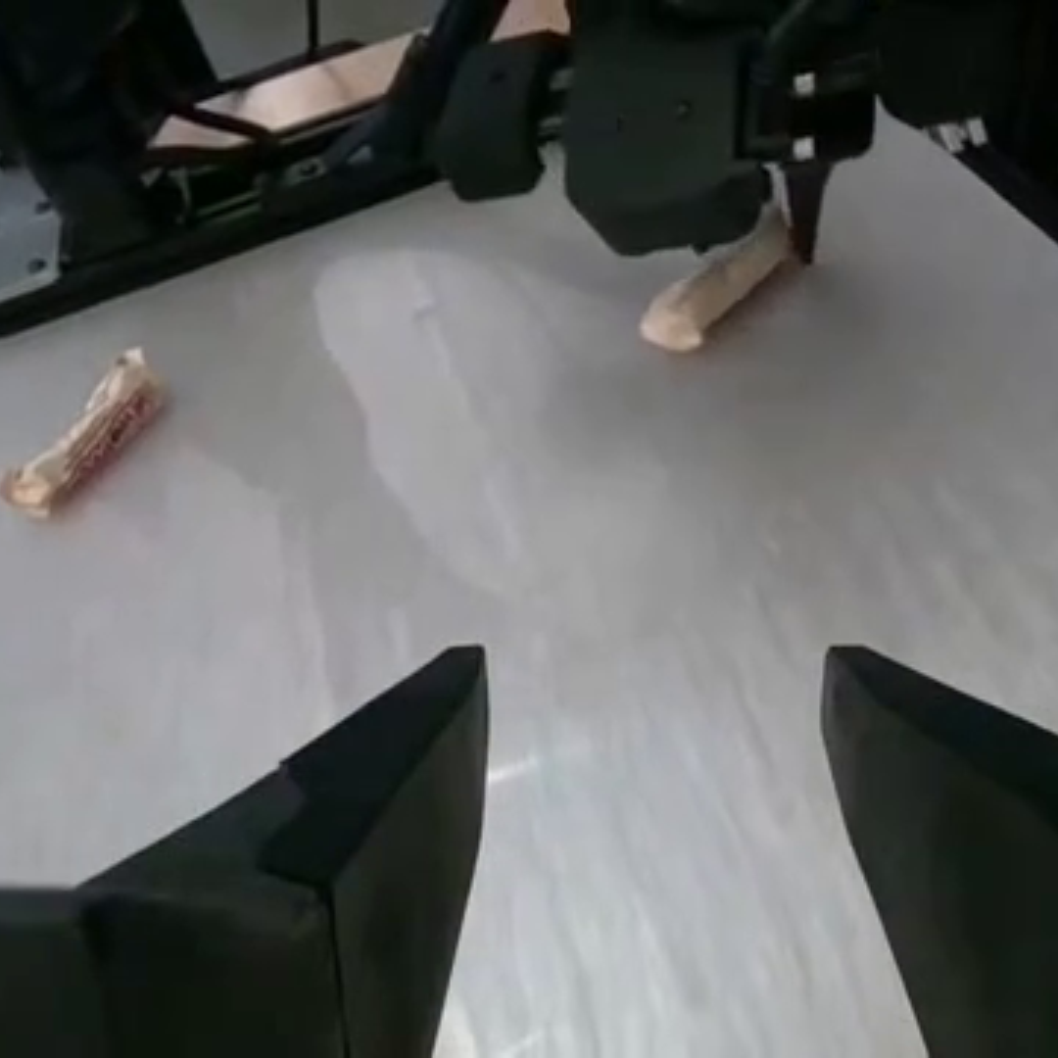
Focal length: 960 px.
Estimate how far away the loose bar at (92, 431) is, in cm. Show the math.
True size ~ 7.4 cm
Edges: (19, 509), (151, 370)
Apparent size = sqrt((151 - 19)**2 + (509 - 370)**2) = 192 px
Distance = focal length * true size / apparent size = 960 * 7.4 / 192 = 37.0 cm
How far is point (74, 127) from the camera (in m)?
0.408
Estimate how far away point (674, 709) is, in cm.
27.0
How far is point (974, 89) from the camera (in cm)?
26.4
